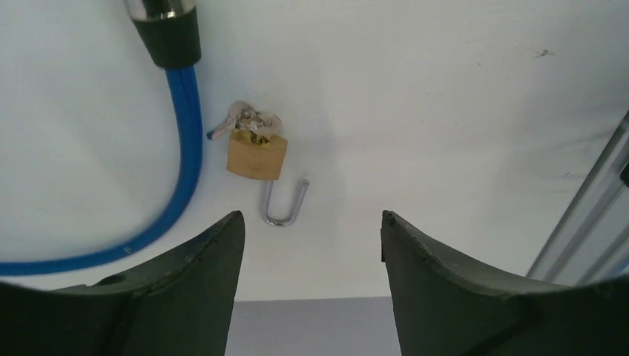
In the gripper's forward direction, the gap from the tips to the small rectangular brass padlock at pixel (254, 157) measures 3.8 cm.
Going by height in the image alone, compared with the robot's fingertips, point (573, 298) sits lower.
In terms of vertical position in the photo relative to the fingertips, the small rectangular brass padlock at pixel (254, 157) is further up.
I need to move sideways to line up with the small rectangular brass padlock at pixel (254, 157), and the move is 3.2 cm left.
